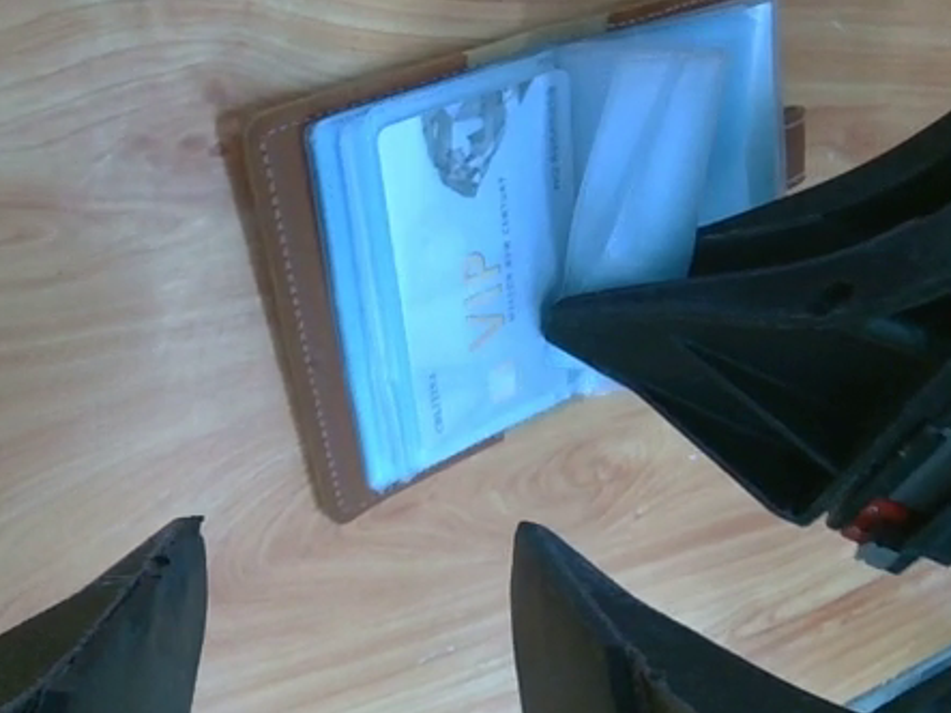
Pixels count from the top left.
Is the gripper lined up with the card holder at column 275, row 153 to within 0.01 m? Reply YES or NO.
NO
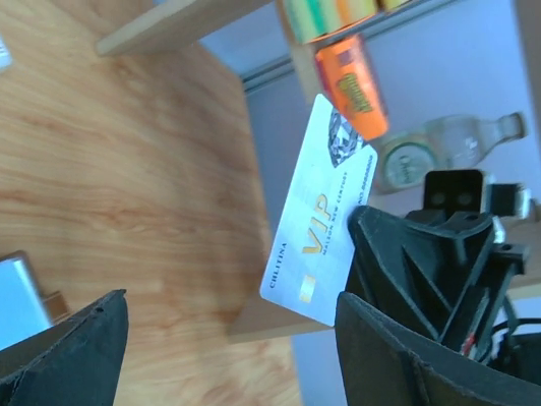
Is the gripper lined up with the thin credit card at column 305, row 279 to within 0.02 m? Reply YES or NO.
NO
